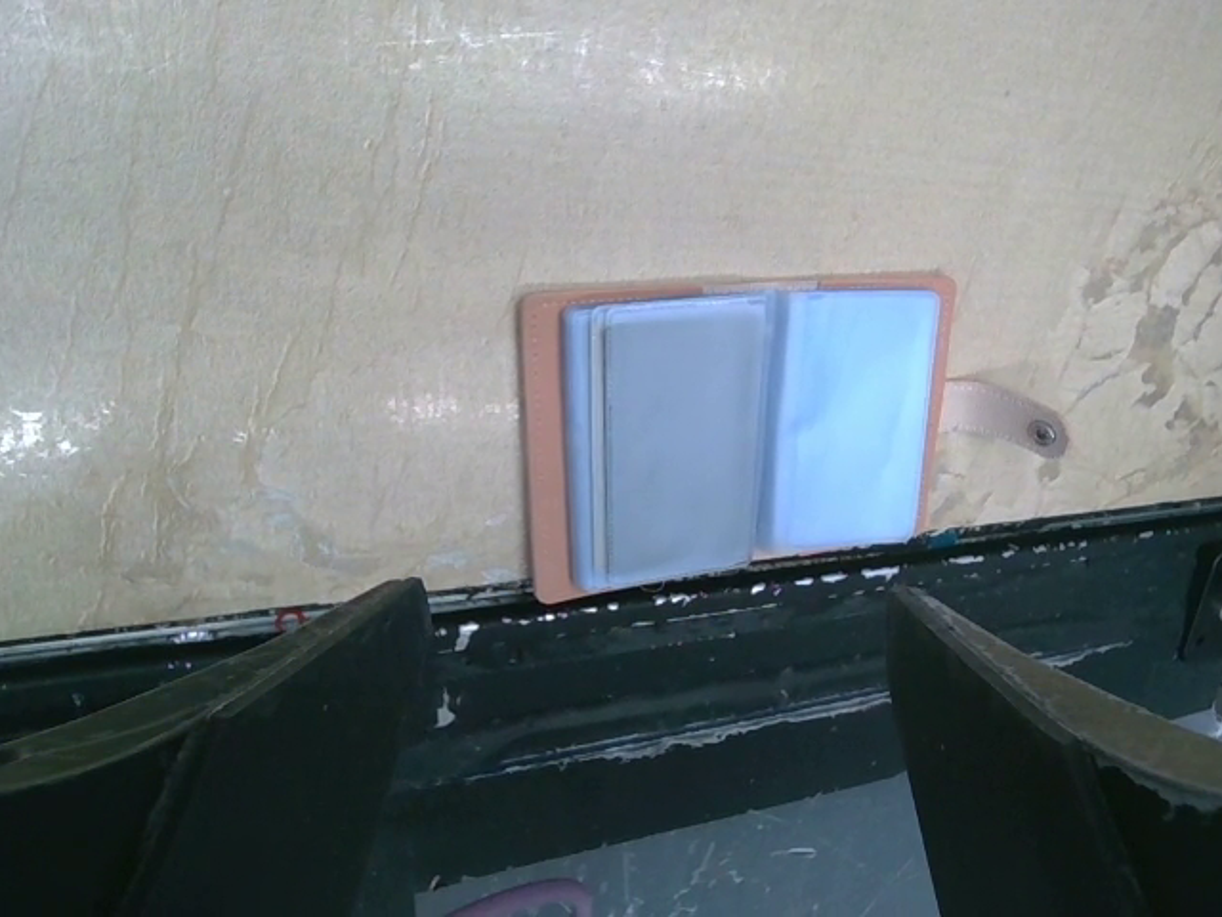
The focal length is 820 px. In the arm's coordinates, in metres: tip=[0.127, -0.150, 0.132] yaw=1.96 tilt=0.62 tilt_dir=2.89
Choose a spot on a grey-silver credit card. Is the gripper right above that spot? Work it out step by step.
Grey-silver credit card: pixel (686, 440)
Spot straight below the gripper: (510, 412)
Error right in the image ≈ 0.055 m
Error up in the image ≈ -0.013 m
Image right, in the arm's axes = (cos(yaw), sin(yaw)) = (cos(1.96), sin(1.96)) = (-0.379, 0.925)
Image up, in the arm's axes = (-sin(yaw), cos(yaw)) = (-0.925, -0.379)
Move = error right × image right + error up × image up = 0.055 × (-0.379, 0.925) + (-0.013) × (-0.925, -0.379) = (-0.009, 0.056) m
New position = tip + move = (0.127, -0.150) + (-0.009, 0.056) = (0.118, -0.094) m
Distance to move = √((-0.009)² + 0.056²) = 0.057 m
Lined up (within 0.02 m)? 0.057 ≥ 0.02, so no
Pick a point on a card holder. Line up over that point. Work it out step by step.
Card holder: pixel (541, 440)
Spot straight below the gripper: (510, 412)
Error right in the image ≈ 0.008 m
Error up in the image ≈ -0.009 m
Image right, in the arm's axes = (cos(yaw), sin(yaw)) = (cos(1.96), sin(1.96)) = (-0.379, 0.925)
Image up, in the arm's axes = (-sin(yaw), cos(yaw)) = (-0.925, -0.379)
Move = error right × image right + error up × image up = 0.008 × (-0.379, 0.925) + (-0.009) × (-0.925, -0.379) = (0.005, 0.011) m
New position = tip + move = (0.127, -0.150) + (0.005, 0.011) = (0.132, -0.139) m
Distance to move = √(0.005² + 0.011²) = 0.012 m
Lined up to begin with (within 0.02 m)? 0.012 < 0.02, so yes
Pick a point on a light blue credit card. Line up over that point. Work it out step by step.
Light blue credit card: pixel (852, 417)
Spot straight below the gripper: (510, 412)
Error right in the image ≈ 0.120 m
Error up in the image ≈ -0.013 m
Image right, in the arm's axes = (cos(yaw), sin(yaw)) = (cos(1.96), sin(1.96)) = (-0.379, 0.925)
Image up, in the arm's axes = (-sin(yaw), cos(yaw)) = (-0.925, -0.379)
Move = error right × image right + error up × image up = 0.120 × (-0.379, 0.925) + (-0.013) × (-0.925, -0.379) = (-0.033, 0.116) m
New position = tip + move = (0.127, -0.150) + (-0.033, 0.116) = (0.094, -0.034) m
Distance to move = √((-0.033)² + 0.116²) = 0.121 m
Lined up to begin with (within 0.02 m)? 0.121 ≥ 0.02, so no
